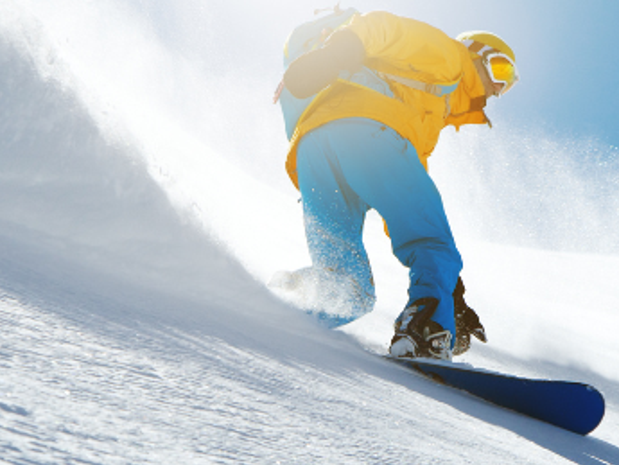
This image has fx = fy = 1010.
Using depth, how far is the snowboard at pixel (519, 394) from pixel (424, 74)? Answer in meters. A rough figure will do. 1.4 m
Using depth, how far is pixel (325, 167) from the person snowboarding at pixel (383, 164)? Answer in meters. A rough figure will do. 0.3 m
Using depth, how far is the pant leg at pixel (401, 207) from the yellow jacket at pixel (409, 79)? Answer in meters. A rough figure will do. 0.6 m
